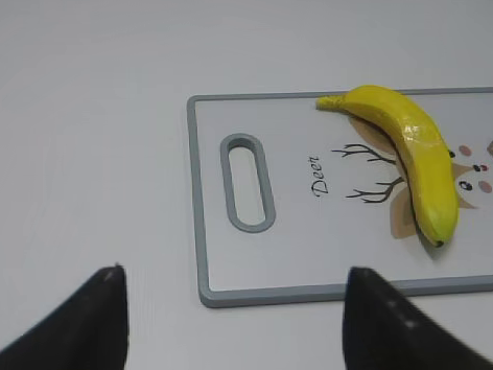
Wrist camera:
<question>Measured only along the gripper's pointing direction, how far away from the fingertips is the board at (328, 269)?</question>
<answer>24.2 centimetres</answer>
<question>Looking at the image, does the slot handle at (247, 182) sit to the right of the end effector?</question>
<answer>yes</answer>
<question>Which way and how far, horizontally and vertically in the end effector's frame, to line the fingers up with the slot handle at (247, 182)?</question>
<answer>right 1.5 centimetres, down 9.8 centimetres</answer>
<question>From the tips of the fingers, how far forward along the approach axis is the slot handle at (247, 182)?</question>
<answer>32.1 centimetres</answer>
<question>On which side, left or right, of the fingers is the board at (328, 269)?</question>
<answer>right</answer>
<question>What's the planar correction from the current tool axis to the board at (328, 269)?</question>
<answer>right 7.6 centimetres, down 13.8 centimetres</answer>
